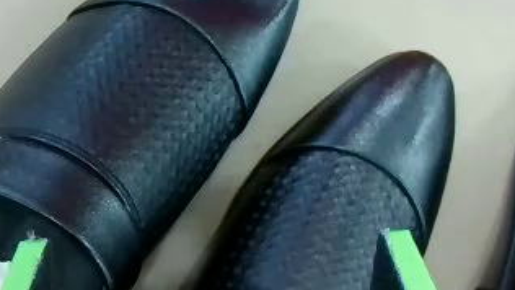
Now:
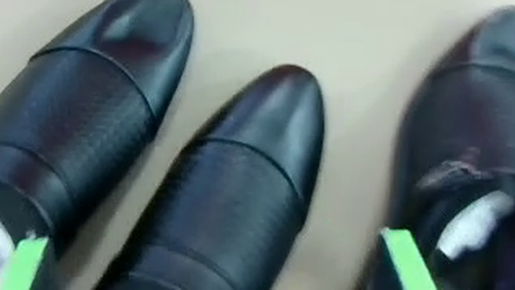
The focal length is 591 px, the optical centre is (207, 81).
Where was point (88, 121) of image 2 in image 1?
[159, 112]
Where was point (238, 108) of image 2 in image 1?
[352, 105]
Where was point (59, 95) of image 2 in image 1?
[118, 71]
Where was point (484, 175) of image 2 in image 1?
out of view
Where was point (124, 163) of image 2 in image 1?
[200, 171]
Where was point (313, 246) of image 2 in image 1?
hidden
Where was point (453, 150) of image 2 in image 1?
out of view
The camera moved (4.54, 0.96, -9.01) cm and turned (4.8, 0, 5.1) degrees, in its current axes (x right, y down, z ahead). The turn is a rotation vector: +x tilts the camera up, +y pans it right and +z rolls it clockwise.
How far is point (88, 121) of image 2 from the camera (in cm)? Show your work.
Same point in image 1: (159, 112)
Lens distortion: small
Without the rotation = (159, 112) rotated by (-4.8, 0, -5.1) degrees = (164, 166)
Parallax in x = 164 - 88 = 76 px
Pixels from centre = 164 - 207 = -43 px
Depth = (focal length * move right - pixels from centre * move ahead) / parallax = (591 * 4.54 - (-43) * (-9.01)) / 76 = (2683.14 - 387.43) / 76 = 2295.71 / 76 = 30.2 cm
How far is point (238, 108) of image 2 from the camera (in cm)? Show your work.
Same point in image 1: (352, 105)
Lens distortion: small
Without the rotation = (352, 105) rotated by (-4.8, 0, -5.1) degrees = (357, 142)
Parallax in x = 357 - 238 = 119 px
Pixels from centre = 357 - 207 = 150 px
Depth = (focal length * move right - pixels from centre * move ahead) / parallax = (591 * 4.54 - 150 * (-9.01)) / 119 = (2683.14 - (-1351.5)) / 119 = 4034.64 / 119 = 33.9 cm
